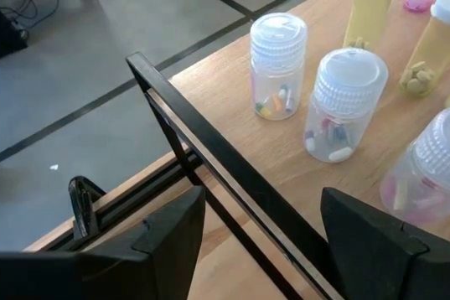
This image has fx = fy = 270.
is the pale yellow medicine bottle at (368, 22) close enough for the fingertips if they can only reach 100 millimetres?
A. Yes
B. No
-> B
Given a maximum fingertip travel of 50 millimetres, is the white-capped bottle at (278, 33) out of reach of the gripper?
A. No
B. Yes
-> B
